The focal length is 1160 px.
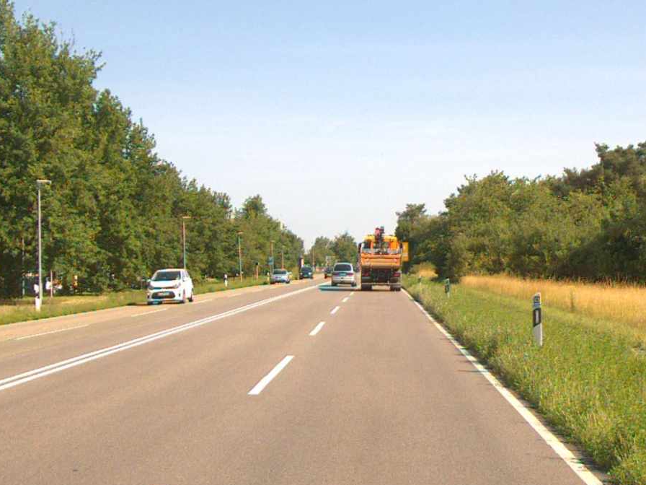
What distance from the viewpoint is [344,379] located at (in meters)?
16.1

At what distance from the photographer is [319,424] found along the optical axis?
11434mm

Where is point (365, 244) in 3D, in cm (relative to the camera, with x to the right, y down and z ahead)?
(261, 12, 6993)

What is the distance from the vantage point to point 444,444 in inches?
406

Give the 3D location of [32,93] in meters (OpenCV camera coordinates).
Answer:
(-14.80, -7.23, 60.82)

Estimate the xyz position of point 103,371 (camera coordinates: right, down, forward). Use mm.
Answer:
(-3165, 1777, 17080)

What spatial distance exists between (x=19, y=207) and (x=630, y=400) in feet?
174

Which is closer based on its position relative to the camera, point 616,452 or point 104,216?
point 616,452

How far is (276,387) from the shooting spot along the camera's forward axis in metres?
15.1

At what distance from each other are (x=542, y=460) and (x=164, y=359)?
10.7m

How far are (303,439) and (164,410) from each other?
8.49 ft

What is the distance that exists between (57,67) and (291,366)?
1918 inches

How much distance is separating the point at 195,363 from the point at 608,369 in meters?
7.15

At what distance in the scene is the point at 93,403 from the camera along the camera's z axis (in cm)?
1319

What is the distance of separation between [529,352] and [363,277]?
54995 mm

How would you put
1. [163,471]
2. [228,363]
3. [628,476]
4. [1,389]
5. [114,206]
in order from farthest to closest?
[114,206], [228,363], [1,389], [163,471], [628,476]

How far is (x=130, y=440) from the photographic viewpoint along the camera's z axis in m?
10.5

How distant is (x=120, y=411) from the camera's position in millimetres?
12439

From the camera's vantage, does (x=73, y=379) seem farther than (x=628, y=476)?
Yes

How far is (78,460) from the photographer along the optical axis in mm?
9317

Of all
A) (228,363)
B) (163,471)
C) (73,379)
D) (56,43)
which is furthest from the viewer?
(56,43)

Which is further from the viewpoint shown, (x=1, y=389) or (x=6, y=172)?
(x=6, y=172)

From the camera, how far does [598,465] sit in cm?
908
